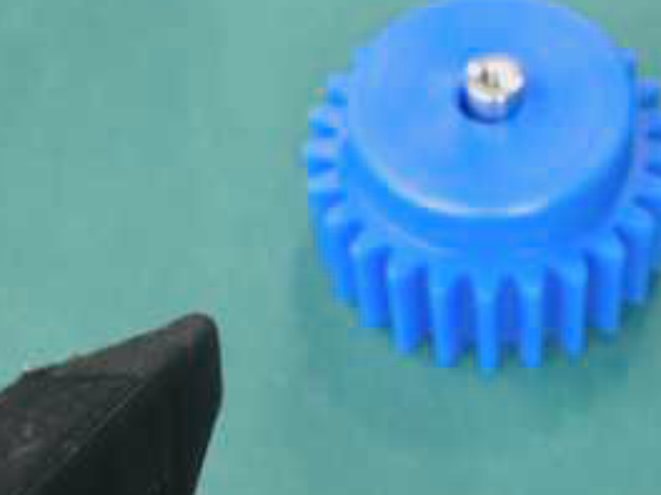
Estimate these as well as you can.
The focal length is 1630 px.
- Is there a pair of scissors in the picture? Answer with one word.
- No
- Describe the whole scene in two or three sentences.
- A blue gear with a raised round hub and a shiny metal piece in its center sits on a plain green surface. It is at the upper right and partly cut off by the edge of the photo. A black gripper finger reaches in from the lower left.
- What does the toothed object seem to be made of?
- Mostly plastic
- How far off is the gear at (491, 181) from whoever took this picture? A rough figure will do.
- Approximately 318 millimeters.
